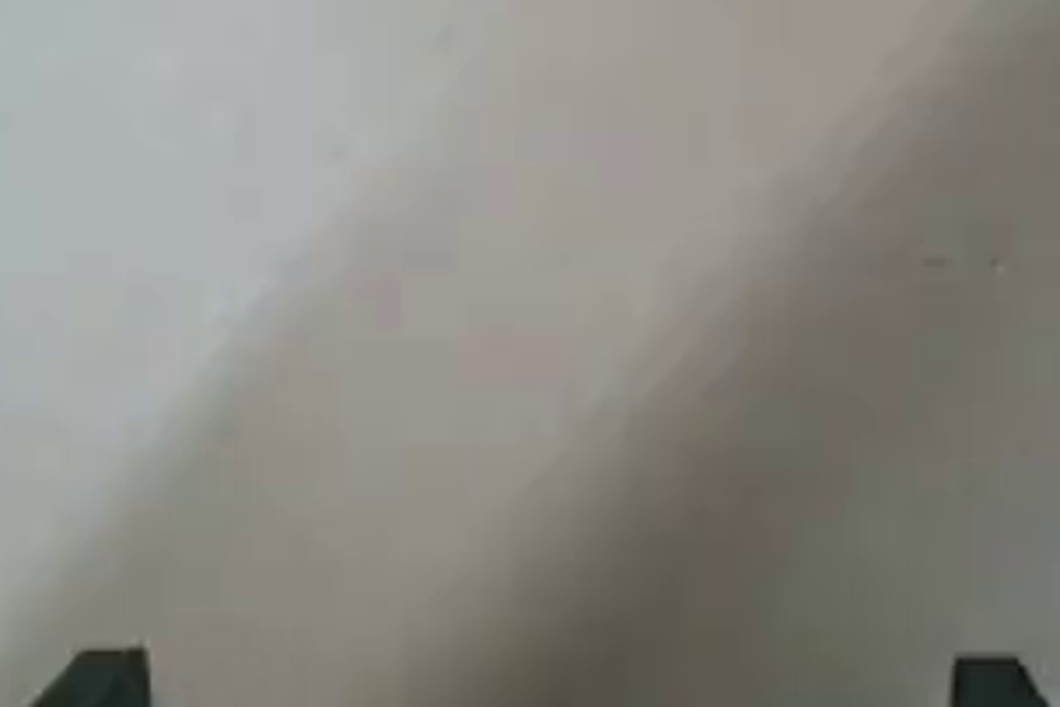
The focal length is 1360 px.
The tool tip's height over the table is 13.0 inches.
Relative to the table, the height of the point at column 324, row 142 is 0.0 inches.
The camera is 18.7 inches above the table.
